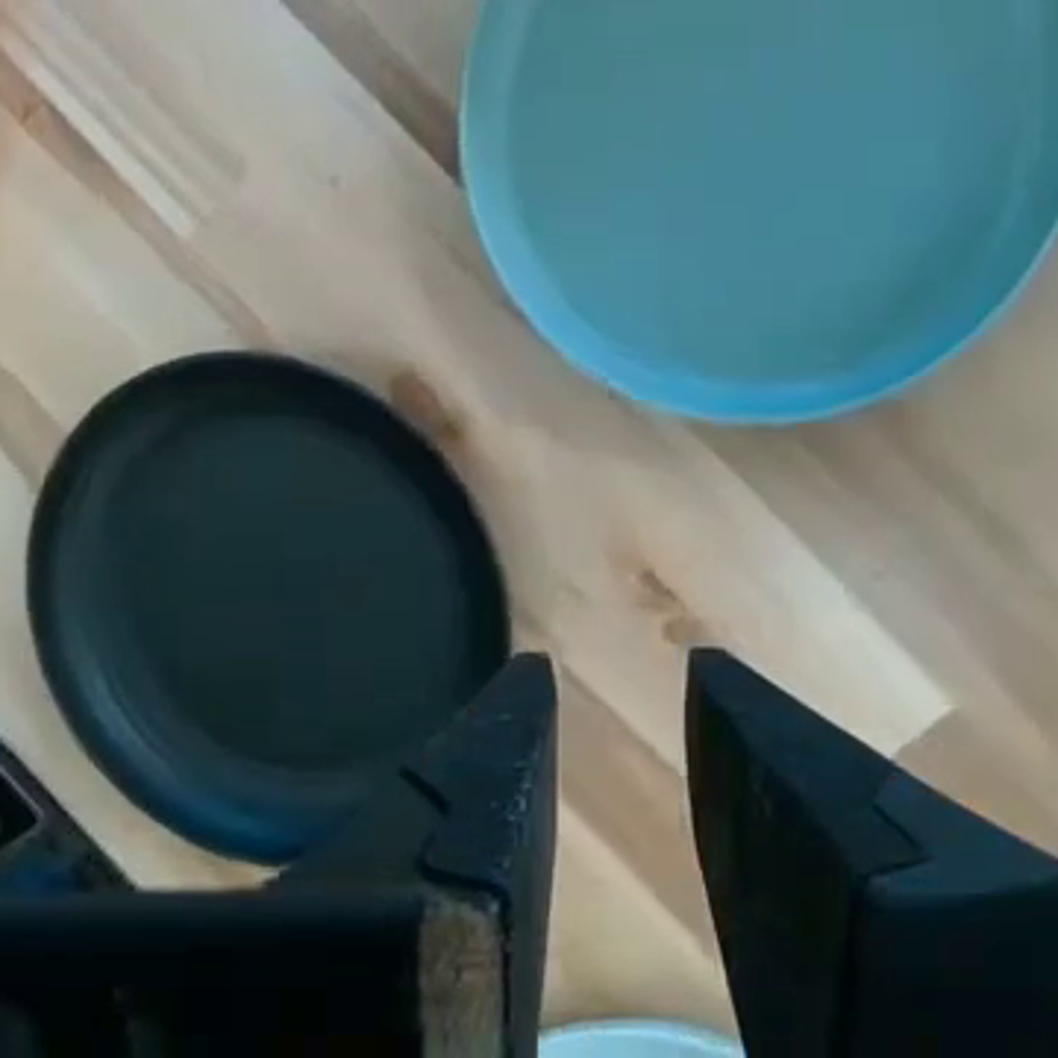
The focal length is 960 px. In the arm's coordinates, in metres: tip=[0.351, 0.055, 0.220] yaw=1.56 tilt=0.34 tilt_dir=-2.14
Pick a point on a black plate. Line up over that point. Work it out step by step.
Black plate: at (268, 598)
Going straight down, the gripper lands at: (759, 473)
Gap right in the image ≈ -0.184 m
Gap up in the image ≈ -0.054 m
Image right, in the arm's axes = (cos(yaw), sin(yaw)) = (cos(1.56), sin(1.56)) = (0.011, 1.000)
Image up, in the arm's axes = (-sin(yaw), cos(yaw)) = (-1.000, 0.011)
Move = gap right × image right + gap up × image up = -0.184 × (0.011, 1.000) + (-0.054) × (-1.000, 0.011) = (0.052, -0.185) m
Target = tip + move = (0.351, 0.055) + (0.052, -0.185) = (0.403, -0.130) m
Length of the move = √(0.052² + (-0.185)²) = 0.192 m
Lined up before moving (within 0.02 m)? 0.192 ≥ 0.02, so no
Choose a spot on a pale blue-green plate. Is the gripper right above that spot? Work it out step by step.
Pale blue-green plate: at (771, 174)
Going straight down, the gripper lands at: (759, 473)
Gap right in the image ≈ 0.000 m
Gap up in the image ≈ 0.096 m
Image right, in the arm's axes = (cos(yaw), sin(yaw)) = (cos(1.56), sin(1.56)) = (0.011, 1.000)
Image up, in the arm's axes = (-sin(yaw), cos(yaw)) = (-1.000, 0.011)
Move = gap right × image right + gap up × image up = 0.000 × (0.011, 1.000) + 0.096 × (-1.000, 0.011) = (-0.096, 0.001) m
Target = tip + move = (0.351, 0.055) + (-0.096, 0.001) = (0.255, 0.056) m
Length of the move = √((-0.096)² + 0.001²) = 0.096 m
Lined up (within 0.02 m)? 0.096 ≥ 0.02, so no
